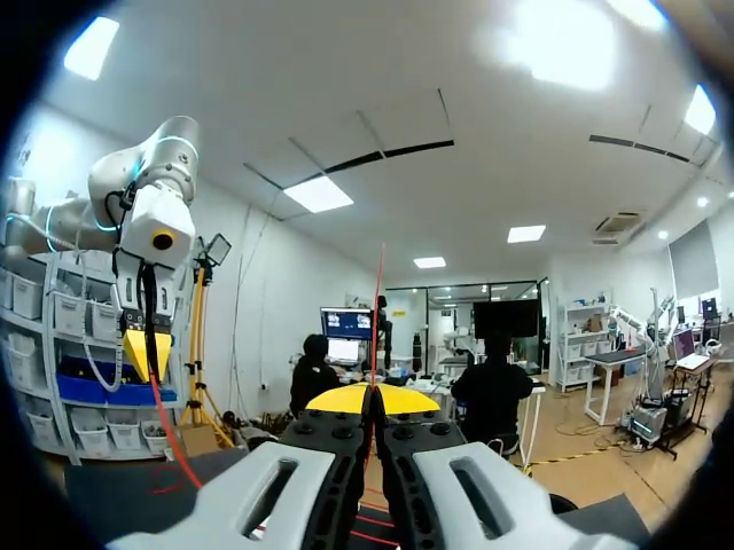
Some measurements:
How much distance separates the camera from the point at 249,287, in metres?
2.59
is the point at 287,165 further away than 3.7 m from cam
No.
Out of the point at 484,267 and the point at 281,358, which one is the farther away?
point at 484,267
Please tell me whether the point at 250,154 or the point at 399,328 is farther from the camera.
point at 399,328
Tell me how far into the scene the point at 289,304 sits, measured from the camera. (Unit: metres)
3.22
Checking: how far is the point at 484,267 from the point at 289,304, in metres?
4.27
